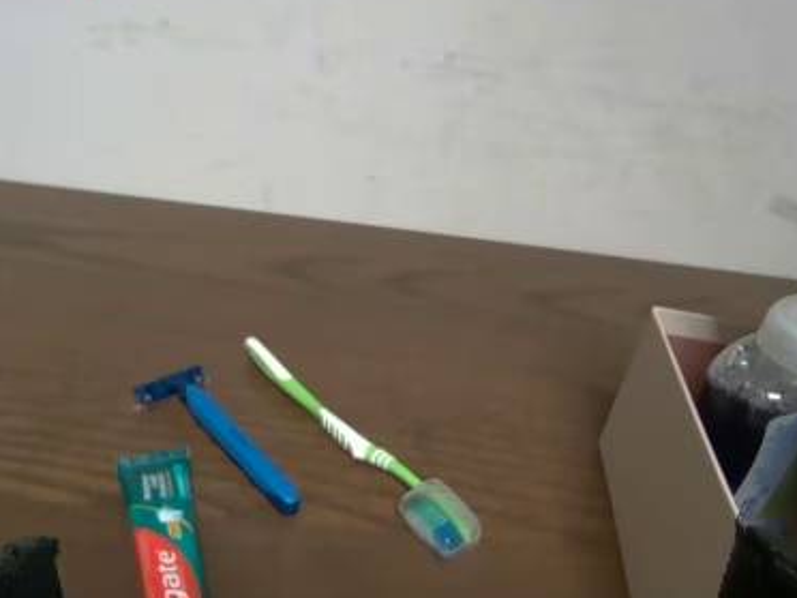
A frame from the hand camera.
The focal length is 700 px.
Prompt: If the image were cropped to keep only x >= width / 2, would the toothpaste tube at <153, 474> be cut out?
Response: yes

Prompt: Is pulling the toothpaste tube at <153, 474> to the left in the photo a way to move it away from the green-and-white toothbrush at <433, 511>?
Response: yes

